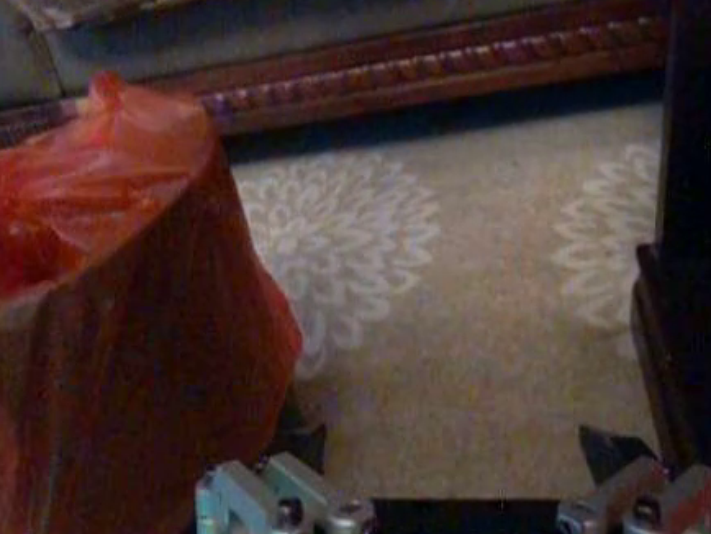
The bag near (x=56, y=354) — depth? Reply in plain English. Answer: Close to 29.8 centimetres.
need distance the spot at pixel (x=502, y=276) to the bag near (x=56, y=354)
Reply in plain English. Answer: roughly 47.8 centimetres
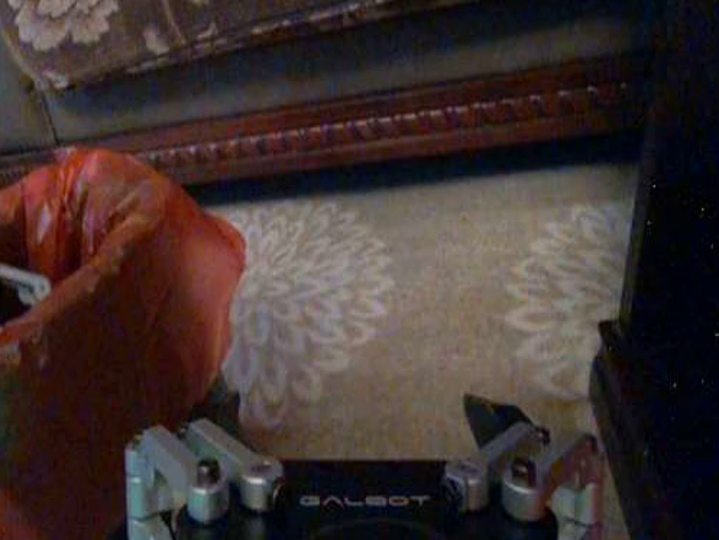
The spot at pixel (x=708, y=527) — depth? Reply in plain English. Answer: Close to 33.0 centimetres.
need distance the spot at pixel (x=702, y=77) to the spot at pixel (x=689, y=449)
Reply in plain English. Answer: roughly 20.4 centimetres
